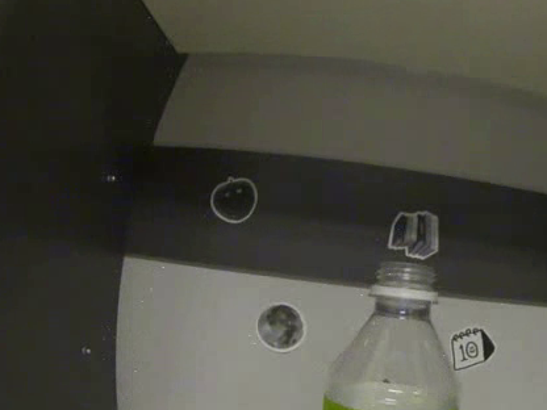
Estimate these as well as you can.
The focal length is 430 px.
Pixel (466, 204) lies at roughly 32.9 centimeters from the camera.
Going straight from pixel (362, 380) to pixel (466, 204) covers 23.9 centimeters.
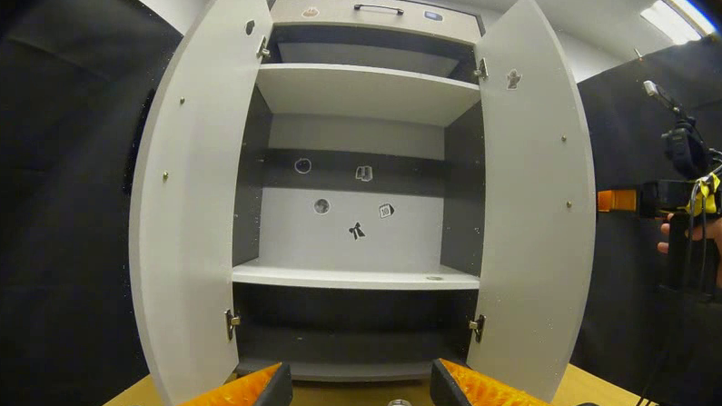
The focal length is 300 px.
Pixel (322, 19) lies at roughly 51.2 centimeters from the camera.
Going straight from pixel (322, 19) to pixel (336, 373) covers 80.0 centimeters.
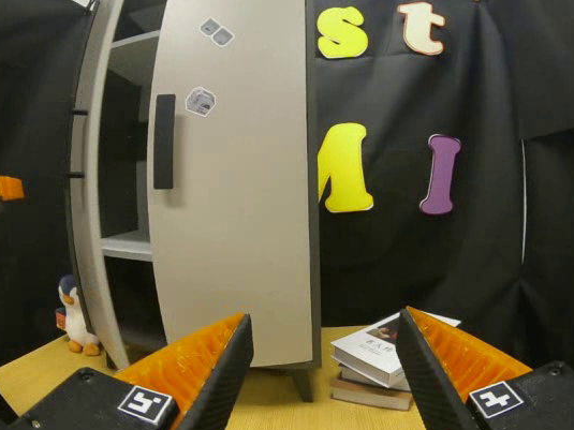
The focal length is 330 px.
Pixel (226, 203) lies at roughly 43.6 centimeters from the camera.
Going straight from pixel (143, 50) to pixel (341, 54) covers 66.9 centimeters.
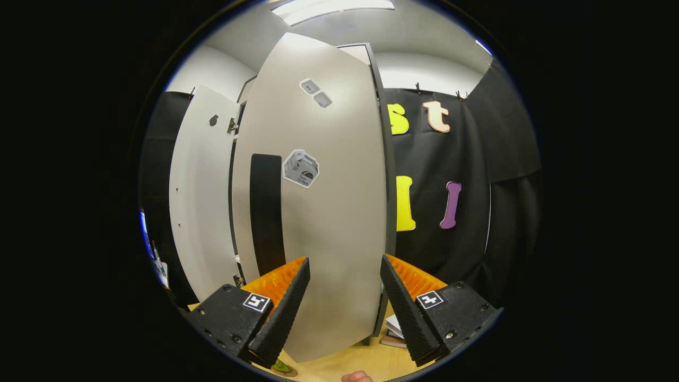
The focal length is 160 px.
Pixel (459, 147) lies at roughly 70.1 centimeters from the camera.
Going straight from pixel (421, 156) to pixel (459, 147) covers 31.3 centimeters.
